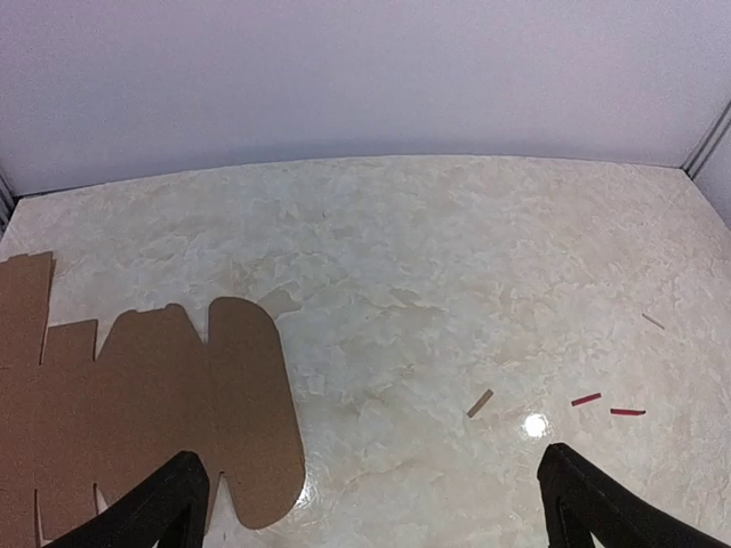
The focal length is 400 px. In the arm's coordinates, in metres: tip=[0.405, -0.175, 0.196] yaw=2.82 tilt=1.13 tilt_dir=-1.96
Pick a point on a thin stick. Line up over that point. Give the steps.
Thin stick: at (486, 396)
Where the gripper would land: (332, 519)
Gap right in the image ≈ 0.120 m
Gap up in the image ≈ 0.094 m
Image right, in the arm's axes = (cos(yaw), sin(yaw)) = (cos(2.82), sin(2.82)) = (-0.949, 0.316)
Image up, in the arm's axes = (-sin(yaw), cos(yaw)) = (-0.316, -0.949)
Move = gap right × image right + gap up × image up = 0.120 × (-0.949, 0.316) + 0.094 × (-0.316, -0.949) = (-0.144, -0.051) m
Goal = tip + move = (0.405, -0.175) + (-0.144, -0.051) = (0.261, -0.226) m
Length of the move = √((-0.144)² + (-0.051)²) = 0.153 m
Lined up before the move (within 0.02 m)? 0.153 ≥ 0.02, so no
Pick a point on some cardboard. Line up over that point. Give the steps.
Cardboard: at (87, 421)
Where the gripper would land: (332, 519)
Gap right in the image ≈ -0.195 m
Gap up in the image ≈ 0.049 m
Image right, in the arm's axes = (cos(yaw), sin(yaw)) = (cos(2.82), sin(2.82)) = (-0.949, 0.316)
Image up, in the arm's axes = (-sin(yaw), cos(yaw)) = (-0.316, -0.949)
Move = gap right × image right + gap up × image up = -0.195 × (-0.949, 0.316) + 0.049 × (-0.316, -0.949) = (0.170, -0.108) m
Goal = tip + move = (0.405, -0.175) + (0.170, -0.108) = (0.575, -0.283) m
Length of the move = √(0.170² + (-0.108)²) = 0.201 m
Lined up before the move (within 0.02 m)? 0.201 ≥ 0.02, so no
